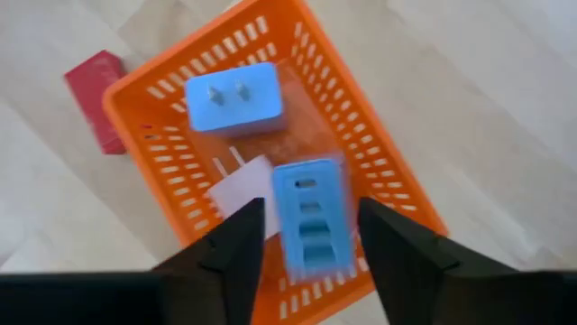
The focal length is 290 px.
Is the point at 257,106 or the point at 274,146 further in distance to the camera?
the point at 274,146

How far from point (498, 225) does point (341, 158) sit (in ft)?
0.355

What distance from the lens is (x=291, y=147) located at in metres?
0.196

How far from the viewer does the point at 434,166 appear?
0.189 m

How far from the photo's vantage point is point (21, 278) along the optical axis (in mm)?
35

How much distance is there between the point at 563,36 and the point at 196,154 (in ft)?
0.815

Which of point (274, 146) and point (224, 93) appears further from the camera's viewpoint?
point (274, 146)

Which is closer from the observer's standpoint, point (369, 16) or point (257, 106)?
point (257, 106)

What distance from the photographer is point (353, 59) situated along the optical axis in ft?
0.636

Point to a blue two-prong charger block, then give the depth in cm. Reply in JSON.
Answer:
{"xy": [233, 97], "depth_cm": 14.0}

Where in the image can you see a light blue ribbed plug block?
(310, 217)

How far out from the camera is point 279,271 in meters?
0.190

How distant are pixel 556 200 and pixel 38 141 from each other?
35.2 cm

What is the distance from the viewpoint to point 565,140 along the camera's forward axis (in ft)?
0.602

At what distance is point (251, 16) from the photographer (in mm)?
149

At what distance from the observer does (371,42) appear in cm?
19.3

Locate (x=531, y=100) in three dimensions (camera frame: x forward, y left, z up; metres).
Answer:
(0.185, -0.156, 0.039)

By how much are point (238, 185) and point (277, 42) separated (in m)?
0.089

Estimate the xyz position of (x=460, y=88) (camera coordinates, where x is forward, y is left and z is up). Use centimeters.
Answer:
(18.9, -11.2, 4.7)

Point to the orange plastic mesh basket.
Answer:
(379, 171)
